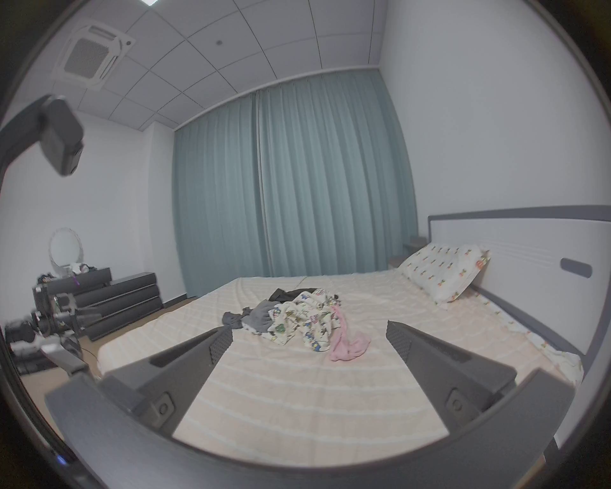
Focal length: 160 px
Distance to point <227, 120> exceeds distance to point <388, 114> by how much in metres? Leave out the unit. 0.4
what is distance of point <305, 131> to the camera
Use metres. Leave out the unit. 1.7
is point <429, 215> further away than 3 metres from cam Nope
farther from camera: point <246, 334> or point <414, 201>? point <414, 201>
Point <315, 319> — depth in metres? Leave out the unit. 0.7
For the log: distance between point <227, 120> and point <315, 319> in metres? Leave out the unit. 2.6
